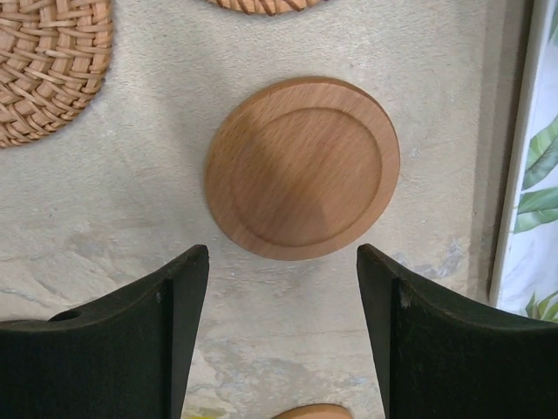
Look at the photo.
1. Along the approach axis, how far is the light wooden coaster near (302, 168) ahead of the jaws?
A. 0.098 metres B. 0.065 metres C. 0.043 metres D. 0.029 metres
D
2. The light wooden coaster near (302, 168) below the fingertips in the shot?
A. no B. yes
A
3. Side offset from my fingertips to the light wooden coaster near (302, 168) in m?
right 0.009 metres
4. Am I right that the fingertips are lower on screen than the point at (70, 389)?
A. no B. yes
A
